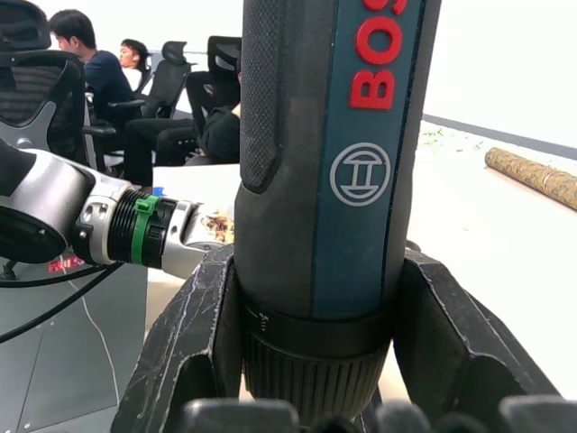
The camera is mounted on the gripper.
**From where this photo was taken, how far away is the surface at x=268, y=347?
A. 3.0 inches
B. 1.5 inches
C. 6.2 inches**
A. 3.0 inches

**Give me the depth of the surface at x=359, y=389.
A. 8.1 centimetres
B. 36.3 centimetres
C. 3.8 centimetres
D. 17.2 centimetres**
A. 8.1 centimetres

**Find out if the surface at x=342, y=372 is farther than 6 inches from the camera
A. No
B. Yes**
A. No

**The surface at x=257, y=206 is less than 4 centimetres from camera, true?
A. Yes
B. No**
B. No

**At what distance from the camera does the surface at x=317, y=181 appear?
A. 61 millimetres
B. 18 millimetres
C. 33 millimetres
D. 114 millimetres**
A. 61 millimetres

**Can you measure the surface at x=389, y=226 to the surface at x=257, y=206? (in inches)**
1.0 inches.

